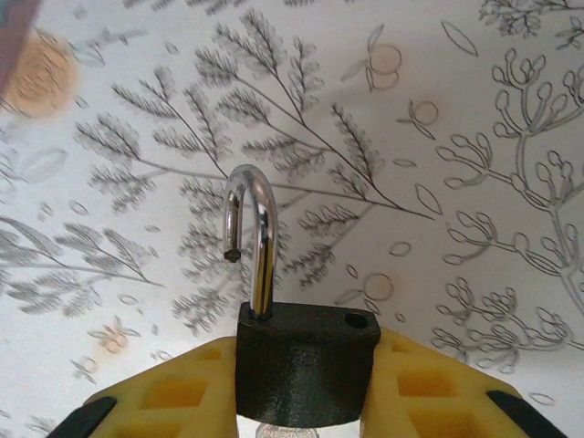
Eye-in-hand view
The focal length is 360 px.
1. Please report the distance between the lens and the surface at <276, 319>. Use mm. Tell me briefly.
From the lens, the surface at <276, 319> is about 83 mm away.
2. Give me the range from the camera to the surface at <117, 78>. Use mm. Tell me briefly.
The surface at <117, 78> is at a depth of 121 mm.
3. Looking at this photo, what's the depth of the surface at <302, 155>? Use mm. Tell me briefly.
Along the camera's viewing axis, the surface at <302, 155> is 113 mm out.
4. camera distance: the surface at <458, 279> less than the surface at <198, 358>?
No.
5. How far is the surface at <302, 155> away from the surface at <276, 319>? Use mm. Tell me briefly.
As the crow flies, the surface at <302, 155> to the surface at <276, 319> is 53 mm.
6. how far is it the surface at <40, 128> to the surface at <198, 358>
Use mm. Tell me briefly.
The distance from the surface at <40, 128> to the surface at <198, 358> is 106 mm.
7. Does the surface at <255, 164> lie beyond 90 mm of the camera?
Yes.
